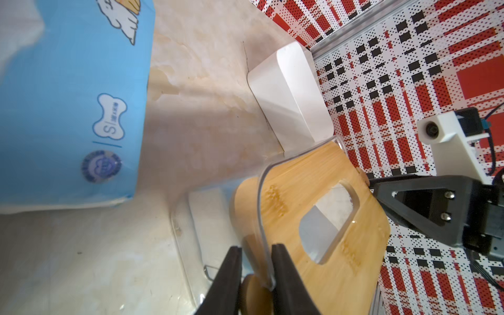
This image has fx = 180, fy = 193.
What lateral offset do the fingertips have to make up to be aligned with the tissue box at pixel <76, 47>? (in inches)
left: 3.4 inches
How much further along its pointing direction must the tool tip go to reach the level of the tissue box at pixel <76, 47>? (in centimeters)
3.7 centimeters
